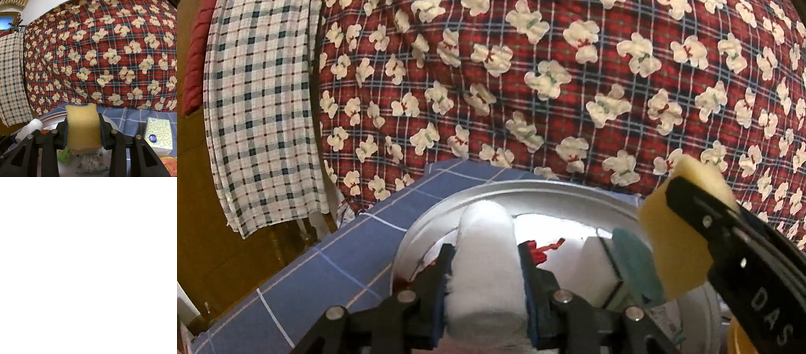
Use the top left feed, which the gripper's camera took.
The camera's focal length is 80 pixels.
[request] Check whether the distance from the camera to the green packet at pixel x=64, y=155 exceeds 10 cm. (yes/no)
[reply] Yes
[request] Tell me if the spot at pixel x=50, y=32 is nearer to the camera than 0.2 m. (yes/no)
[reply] No
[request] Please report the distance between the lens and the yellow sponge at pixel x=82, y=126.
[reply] Approx. 0.090 m
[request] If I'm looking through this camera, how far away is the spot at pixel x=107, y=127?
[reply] Approx. 0.085 m
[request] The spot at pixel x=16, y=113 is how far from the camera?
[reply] Approx. 0.594 m
